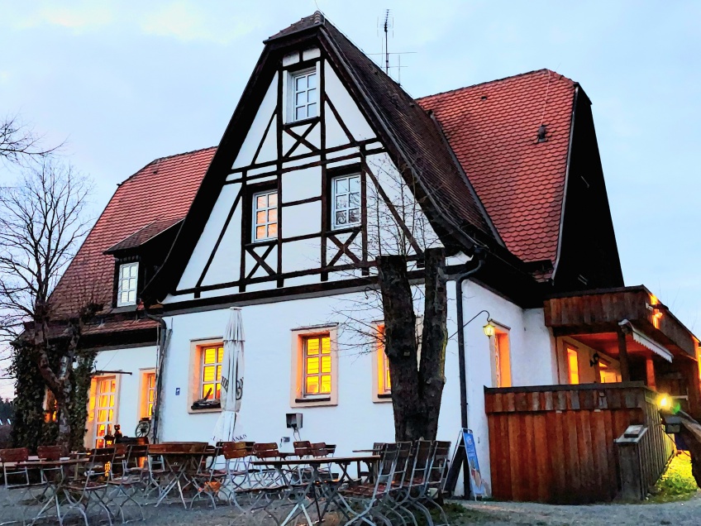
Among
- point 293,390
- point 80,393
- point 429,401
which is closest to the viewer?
point 429,401

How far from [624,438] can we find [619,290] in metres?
3.26

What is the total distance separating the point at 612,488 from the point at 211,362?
784 centimetres

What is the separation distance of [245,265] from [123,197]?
8690mm

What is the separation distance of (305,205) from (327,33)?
3.45m

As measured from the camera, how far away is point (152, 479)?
11924 millimetres

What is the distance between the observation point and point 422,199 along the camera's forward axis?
12.5m

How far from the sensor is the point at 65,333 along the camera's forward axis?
18.5 metres

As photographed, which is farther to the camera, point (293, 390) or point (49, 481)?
point (293, 390)

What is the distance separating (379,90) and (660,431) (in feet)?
27.2

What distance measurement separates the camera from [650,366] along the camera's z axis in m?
17.6

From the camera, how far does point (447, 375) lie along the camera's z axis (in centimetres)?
1282

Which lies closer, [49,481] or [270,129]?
[49,481]

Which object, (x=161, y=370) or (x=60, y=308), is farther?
(x=60, y=308)

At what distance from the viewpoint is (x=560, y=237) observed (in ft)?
48.4

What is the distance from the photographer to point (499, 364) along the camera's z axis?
14482 millimetres

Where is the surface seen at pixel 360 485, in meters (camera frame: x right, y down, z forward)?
(0.10, 2.24, 8.19)

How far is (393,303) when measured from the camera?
9.60 meters

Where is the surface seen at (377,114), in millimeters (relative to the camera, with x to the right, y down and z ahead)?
(473, -2616, 14352)

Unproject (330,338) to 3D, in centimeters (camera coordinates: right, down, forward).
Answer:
(-36, 133, 1427)

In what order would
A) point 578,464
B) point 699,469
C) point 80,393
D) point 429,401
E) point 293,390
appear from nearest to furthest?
point 699,469, point 429,401, point 578,464, point 293,390, point 80,393

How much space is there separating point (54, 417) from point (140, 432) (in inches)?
117

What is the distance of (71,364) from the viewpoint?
14.4m
